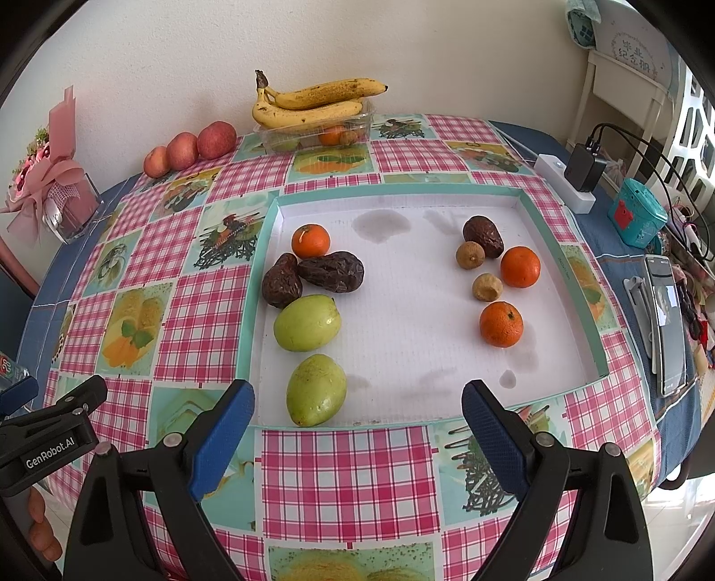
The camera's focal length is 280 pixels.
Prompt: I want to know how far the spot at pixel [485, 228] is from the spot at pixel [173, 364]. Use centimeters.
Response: 32.2 cm

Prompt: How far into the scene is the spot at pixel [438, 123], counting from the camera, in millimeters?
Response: 420 mm

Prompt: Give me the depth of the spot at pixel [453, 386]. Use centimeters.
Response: 19.1 cm

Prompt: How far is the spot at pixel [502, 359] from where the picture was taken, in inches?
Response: 7.7 in

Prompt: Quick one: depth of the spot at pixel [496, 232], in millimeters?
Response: 231 mm

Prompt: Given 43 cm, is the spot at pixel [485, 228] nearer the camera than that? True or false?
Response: true

